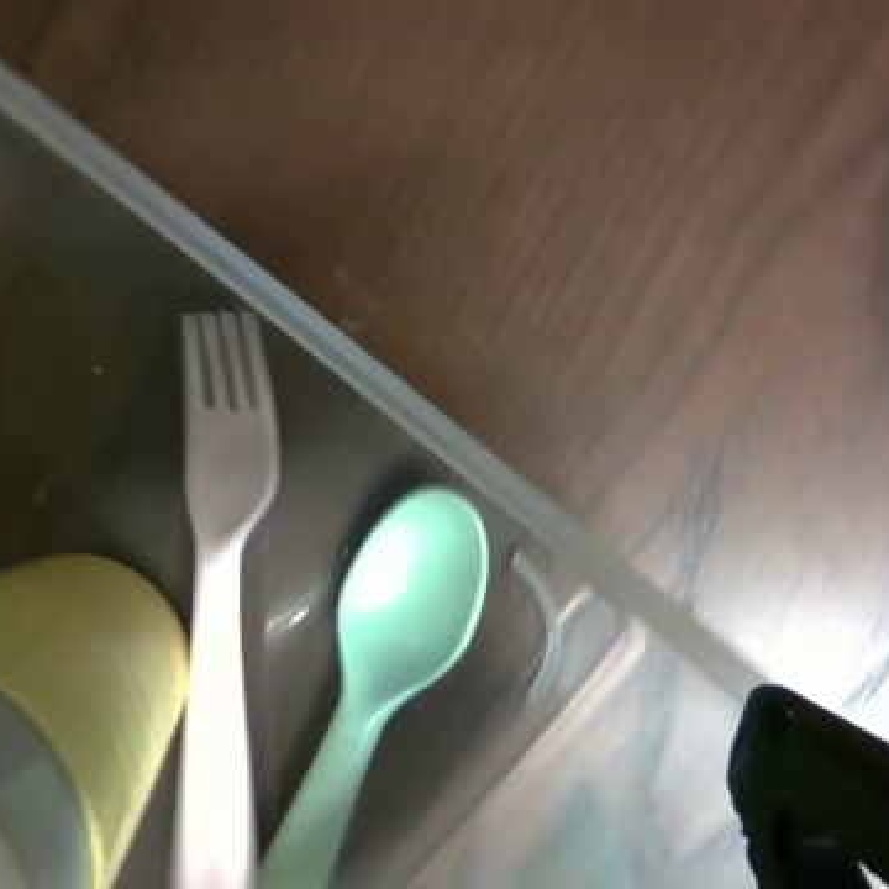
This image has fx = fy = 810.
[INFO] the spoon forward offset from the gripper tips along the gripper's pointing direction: 93 mm
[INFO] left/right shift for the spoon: right: 20 mm
